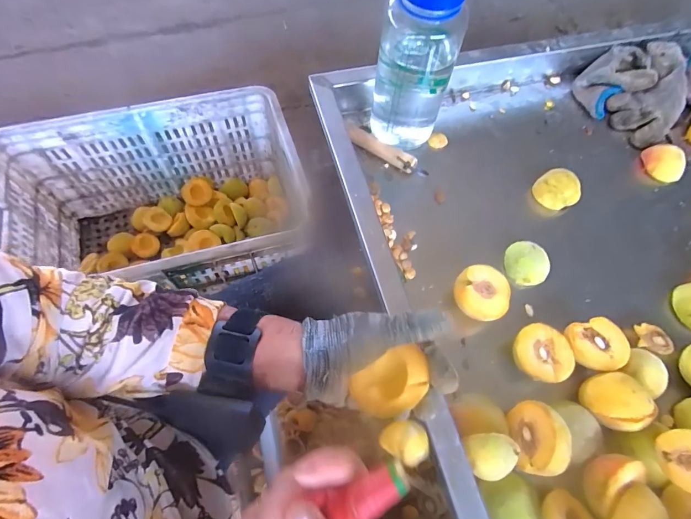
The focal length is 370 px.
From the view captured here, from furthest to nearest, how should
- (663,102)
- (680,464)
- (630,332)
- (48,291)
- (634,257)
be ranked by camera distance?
(663,102) > (634,257) > (630,332) > (680,464) > (48,291)

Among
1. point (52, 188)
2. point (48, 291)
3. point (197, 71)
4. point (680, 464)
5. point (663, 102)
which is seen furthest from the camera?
point (197, 71)

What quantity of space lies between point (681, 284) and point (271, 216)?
30.07 inches

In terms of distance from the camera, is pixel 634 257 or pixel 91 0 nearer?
pixel 634 257

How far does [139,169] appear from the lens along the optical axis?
83.1cm

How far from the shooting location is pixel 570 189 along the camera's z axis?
494 millimetres

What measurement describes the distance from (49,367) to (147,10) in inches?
56.09

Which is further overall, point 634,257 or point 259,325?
point 634,257

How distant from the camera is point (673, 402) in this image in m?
0.407

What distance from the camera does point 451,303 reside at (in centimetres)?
47.0

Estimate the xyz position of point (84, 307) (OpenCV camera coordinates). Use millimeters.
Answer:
(-182, 34, 256)

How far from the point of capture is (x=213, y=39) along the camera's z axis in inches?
50.15

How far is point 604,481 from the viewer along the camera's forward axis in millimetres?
332

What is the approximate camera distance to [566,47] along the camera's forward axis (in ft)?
1.924

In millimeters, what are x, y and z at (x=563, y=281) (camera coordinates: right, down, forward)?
(276, 30, 472)

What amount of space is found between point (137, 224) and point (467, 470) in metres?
0.862

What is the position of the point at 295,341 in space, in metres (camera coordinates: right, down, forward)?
(-0.038, 0.063, 0.280)

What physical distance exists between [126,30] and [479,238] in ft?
4.527

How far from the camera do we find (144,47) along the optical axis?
1202 mm

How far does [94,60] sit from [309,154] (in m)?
0.734

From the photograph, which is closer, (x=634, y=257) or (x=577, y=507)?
(x=577, y=507)

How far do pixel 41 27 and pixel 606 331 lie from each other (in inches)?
68.96

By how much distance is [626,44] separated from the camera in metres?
0.597
